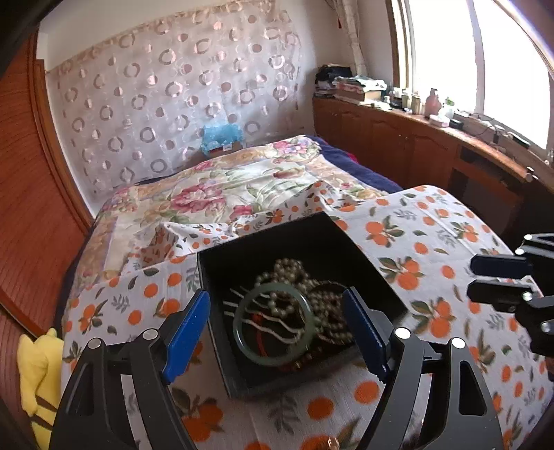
Guess how far the point at (350, 136) is from the lens. Give it in millimeters. A rough figure will do. Answer in a sentence.
Answer: It's about 1626mm away.
How far does the point at (132, 279) sit from the point at (350, 136), in millimeters? A rough figure will do. Tell me briefly.
Answer: Around 1862mm.
Camera distance of the point at (132, 279), in millimeters? A rough figure will do. Answer in a sentence.
Answer: That's 234mm.
depth from camera for the point at (164, 296)
Give it in millimeters. A rough figure will do. Answer in a sentence.
Answer: The camera is 214mm from the point at (164, 296).
does the camera sit more than 1000mm from the point at (164, 230)
Return a boolean.
Answer: False
Relative to the point at (255, 408), how far back does the point at (171, 153) sit, in millimeters? A rough figure will do. Answer in a sentence.
Answer: Depth difference is 1532mm.
What depth would a depth sensor at the camera report for the point at (126, 289), in millimeters? A rough figure will do. Tell me briefly.
Answer: 222mm or so.
